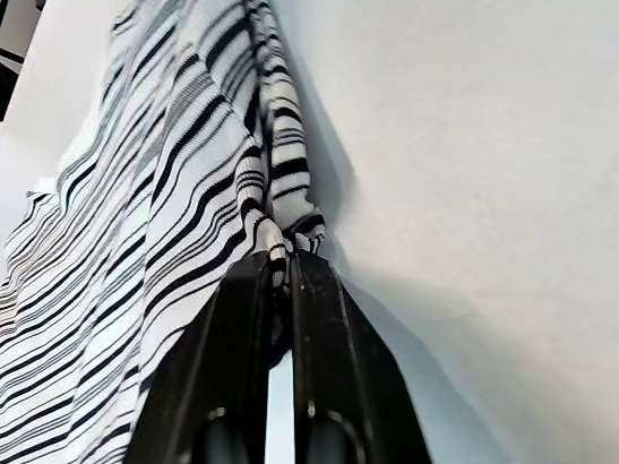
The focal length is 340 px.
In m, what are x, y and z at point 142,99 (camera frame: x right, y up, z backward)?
(-0.111, 0.088, -0.226)

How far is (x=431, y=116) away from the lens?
9.8 cm

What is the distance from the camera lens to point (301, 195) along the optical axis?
0.104 meters

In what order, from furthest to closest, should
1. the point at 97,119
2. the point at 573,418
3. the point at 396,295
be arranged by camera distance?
the point at 97,119 → the point at 396,295 → the point at 573,418

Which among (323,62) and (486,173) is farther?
(323,62)

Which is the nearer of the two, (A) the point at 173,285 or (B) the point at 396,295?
(B) the point at 396,295

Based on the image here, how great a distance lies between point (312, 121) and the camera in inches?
4.71

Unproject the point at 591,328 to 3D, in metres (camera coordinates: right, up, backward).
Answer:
(0.056, -0.019, -0.070)

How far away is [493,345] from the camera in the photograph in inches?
3.09

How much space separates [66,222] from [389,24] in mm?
280

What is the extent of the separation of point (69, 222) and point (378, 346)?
0.289 meters

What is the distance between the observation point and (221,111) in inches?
5.35

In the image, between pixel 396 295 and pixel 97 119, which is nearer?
pixel 396 295

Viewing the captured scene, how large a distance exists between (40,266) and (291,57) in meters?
0.294

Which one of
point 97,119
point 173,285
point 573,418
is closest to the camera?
point 573,418

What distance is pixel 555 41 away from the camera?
0.084 m

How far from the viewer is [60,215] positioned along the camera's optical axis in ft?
0.925

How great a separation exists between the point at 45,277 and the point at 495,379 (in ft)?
1.047

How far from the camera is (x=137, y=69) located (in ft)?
0.766

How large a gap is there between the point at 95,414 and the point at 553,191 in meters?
0.217

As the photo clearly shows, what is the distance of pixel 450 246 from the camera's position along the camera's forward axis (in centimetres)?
8.8

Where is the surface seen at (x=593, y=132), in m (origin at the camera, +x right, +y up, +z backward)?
(0.060, 0.021, -0.076)
